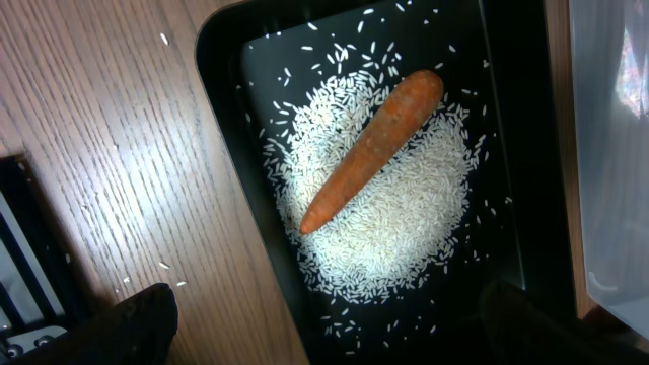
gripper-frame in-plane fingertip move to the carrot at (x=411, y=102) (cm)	right: 5.0; up: 3.0
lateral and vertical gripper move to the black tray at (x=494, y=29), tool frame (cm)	right: 10.8; up: 6.8
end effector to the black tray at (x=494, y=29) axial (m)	0.162
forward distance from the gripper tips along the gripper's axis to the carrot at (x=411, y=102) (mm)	123
